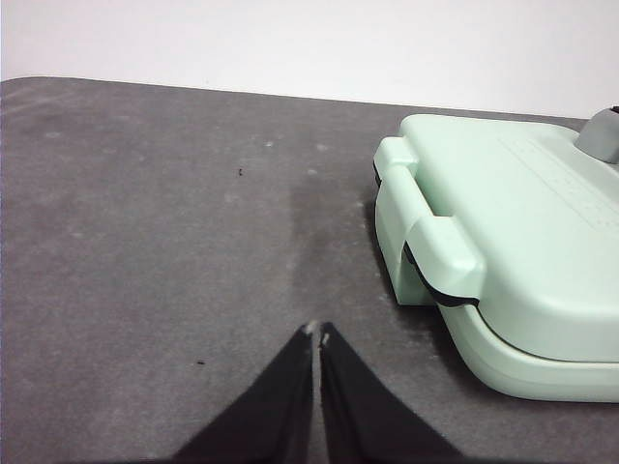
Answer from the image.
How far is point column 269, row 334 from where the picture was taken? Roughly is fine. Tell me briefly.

Estimated at 27 centimeters.

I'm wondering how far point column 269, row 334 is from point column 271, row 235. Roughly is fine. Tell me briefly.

Around 11 centimeters, point to point.

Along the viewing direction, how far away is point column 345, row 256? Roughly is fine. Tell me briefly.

35 centimeters.

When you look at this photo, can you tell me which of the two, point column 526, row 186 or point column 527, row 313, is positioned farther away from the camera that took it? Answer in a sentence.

Point column 526, row 186 sits farther back.

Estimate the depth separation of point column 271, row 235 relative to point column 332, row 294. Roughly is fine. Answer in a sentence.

Point column 271, row 235 is farther by 5 centimeters.

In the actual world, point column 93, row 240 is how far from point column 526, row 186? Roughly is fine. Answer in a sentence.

It comes to 31 centimeters.

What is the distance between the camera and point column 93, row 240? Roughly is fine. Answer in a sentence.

It's roughly 33 centimeters from the lens.

